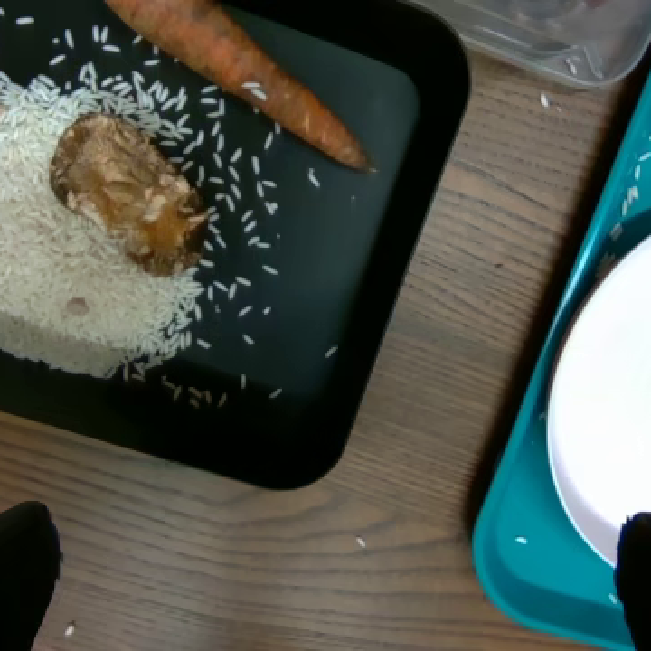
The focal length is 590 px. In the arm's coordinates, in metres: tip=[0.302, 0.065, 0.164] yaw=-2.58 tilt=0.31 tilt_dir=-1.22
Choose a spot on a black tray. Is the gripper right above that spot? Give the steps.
Black tray: pixel (371, 51)
Where the gripper would land: (310, 346)
Gap right in the picture ≈ 0.024 m
Gap up in the picture ≈ 0.122 m
Picture right, in the arm's axes = (cos(yaw), sin(yaw)) = (cos(-2.58), sin(-2.58)) = (-0.846, -0.533)
Picture up, in the arm's axes = (-sin(yaw), cos(yaw)) = (0.533, -0.846)
Move = gap right × picture right + gap up × picture up = 0.024 × (-0.846, -0.533) + 0.122 × (0.533, -0.846) = (0.045, -0.116) m
New position = tip + move = (0.302, 0.065) + (0.045, -0.116) = (0.347, -0.051) m
Length of the move = √(0.045² + (-0.116)²) = 0.124 m
Lined up (within 0.02 m)? 0.124 ≥ 0.02, so no
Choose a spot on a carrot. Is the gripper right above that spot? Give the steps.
Carrot: pixel (190, 28)
Where the gripper would land: (310, 346)
Gap right in the picture ≈ -0.045 m
Gap up in the picture ≈ 0.123 m
Picture right, in the arm's axes = (cos(yaw), sin(yaw)) = (cos(-2.58), sin(-2.58)) = (-0.846, -0.533)
Picture up, in the arm's axes = (-sin(yaw), cos(yaw)) = (0.533, -0.846)
Move = gap right × picture right + gap up × picture up = -0.045 × (-0.846, -0.533) + 0.123 × (0.533, -0.846) = (0.104, -0.080) m
New position = tip + move = (0.302, 0.065) + (0.104, -0.080) = (0.406, -0.015) m
Length of the move = √(0.104² + (-0.080)²) = 0.131 m
Lined up (within 0.02 m)? 0.131 ≥ 0.02, so no
